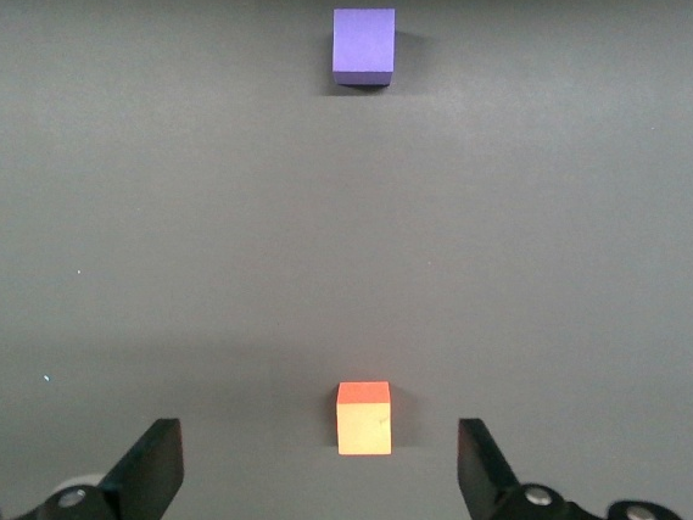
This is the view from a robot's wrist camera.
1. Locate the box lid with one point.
I can't tell, because I don't see any box lid.
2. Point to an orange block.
[363, 419]
